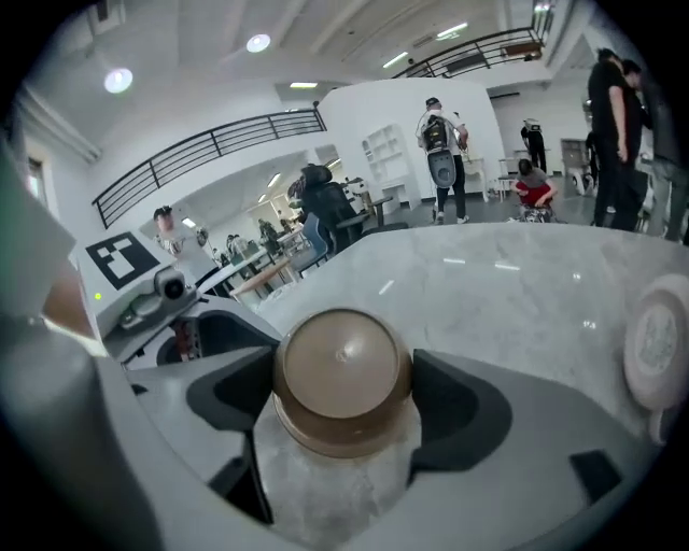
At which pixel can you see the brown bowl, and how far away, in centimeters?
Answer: (343, 371), 7 centimeters
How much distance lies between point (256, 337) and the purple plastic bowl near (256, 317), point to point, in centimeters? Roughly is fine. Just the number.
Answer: not in frame
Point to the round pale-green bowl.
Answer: not found
